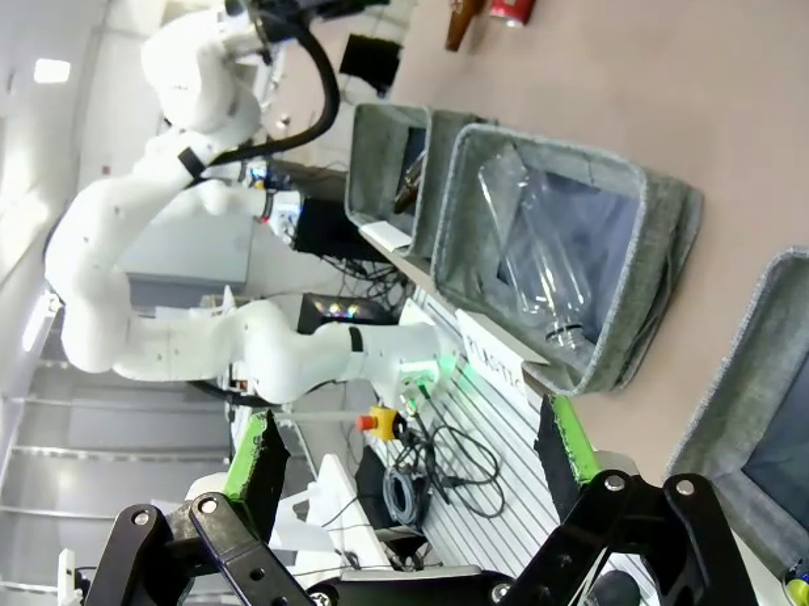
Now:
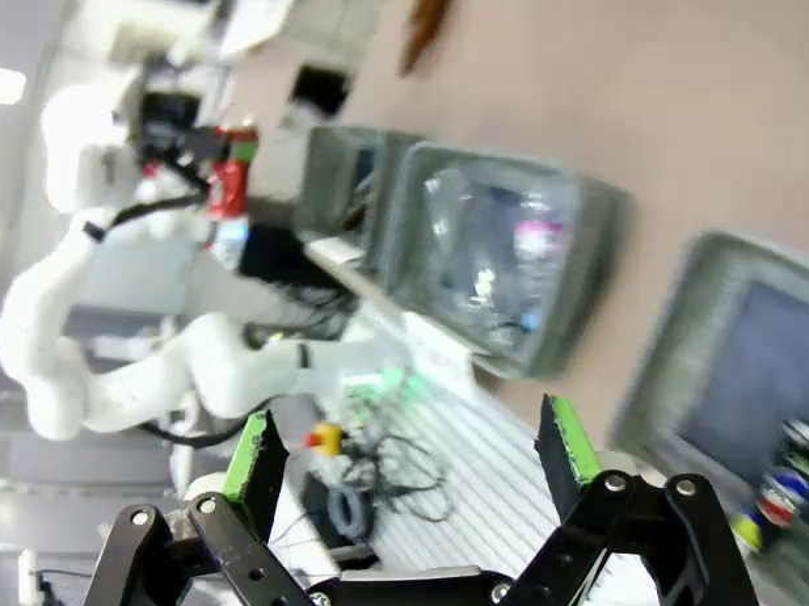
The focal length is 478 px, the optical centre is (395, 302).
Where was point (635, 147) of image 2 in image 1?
[708, 136]
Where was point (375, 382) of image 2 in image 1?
[431, 368]
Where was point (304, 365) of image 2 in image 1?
[358, 349]
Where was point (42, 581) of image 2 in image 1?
[80, 579]
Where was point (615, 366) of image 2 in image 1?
[680, 384]
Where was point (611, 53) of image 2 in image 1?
[679, 25]
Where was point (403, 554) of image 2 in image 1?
[454, 545]
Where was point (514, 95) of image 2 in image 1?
[573, 70]
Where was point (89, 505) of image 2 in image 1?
[150, 470]
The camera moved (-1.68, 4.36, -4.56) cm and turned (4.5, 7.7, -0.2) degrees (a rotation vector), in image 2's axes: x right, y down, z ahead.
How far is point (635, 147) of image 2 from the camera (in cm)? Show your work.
Same point in image 1: (708, 136)
Lens distortion: too large to triangulate
Estimated depth ≈ 45.8 cm
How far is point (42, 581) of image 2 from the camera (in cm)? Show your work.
Same point in image 1: (80, 579)
Lens distortion: too large to triangulate
Estimated depth ≈ 39.2 cm
